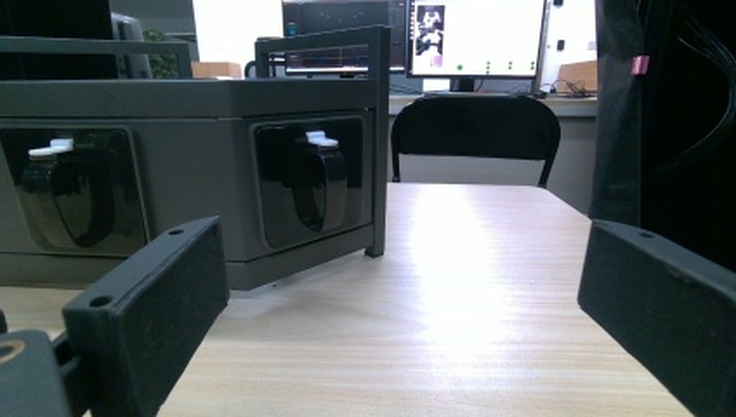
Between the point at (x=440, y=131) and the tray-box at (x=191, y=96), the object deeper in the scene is the point at (x=440, y=131).
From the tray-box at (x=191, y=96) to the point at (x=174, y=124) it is 1.5 centimeters.
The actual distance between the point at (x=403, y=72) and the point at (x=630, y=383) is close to 191.3 centimeters.
